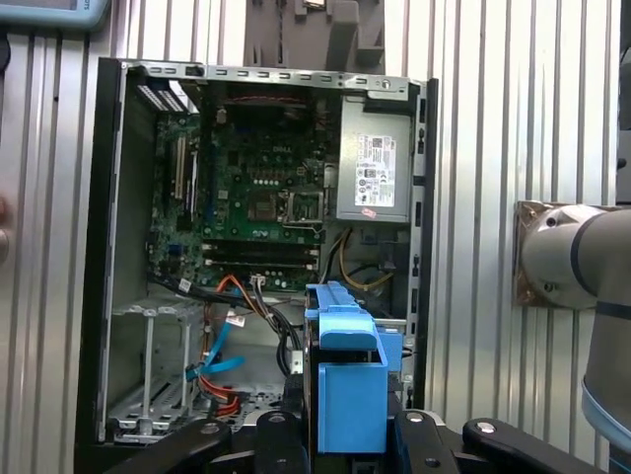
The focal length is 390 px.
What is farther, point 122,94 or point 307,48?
point 307,48

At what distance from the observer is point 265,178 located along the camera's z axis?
1.845ft

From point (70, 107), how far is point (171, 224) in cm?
23.8

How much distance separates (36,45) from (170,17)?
20.1 cm

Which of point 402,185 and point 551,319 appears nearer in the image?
point 402,185

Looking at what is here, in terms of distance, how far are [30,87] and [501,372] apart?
826 millimetres

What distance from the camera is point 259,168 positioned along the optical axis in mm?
563

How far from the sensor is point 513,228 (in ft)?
1.947

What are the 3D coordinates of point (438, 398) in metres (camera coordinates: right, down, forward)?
(0.188, 0.236, 0.586)

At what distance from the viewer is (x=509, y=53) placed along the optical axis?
1.969ft

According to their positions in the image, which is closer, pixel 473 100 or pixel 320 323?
pixel 320 323

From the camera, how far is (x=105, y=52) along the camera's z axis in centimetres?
58.0

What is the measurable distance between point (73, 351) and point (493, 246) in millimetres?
644

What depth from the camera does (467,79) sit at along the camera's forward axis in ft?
1.959

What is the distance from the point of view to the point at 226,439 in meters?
0.103

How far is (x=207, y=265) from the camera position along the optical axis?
0.539 meters

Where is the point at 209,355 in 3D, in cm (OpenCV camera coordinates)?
(-13.2, 14.4, 49.7)
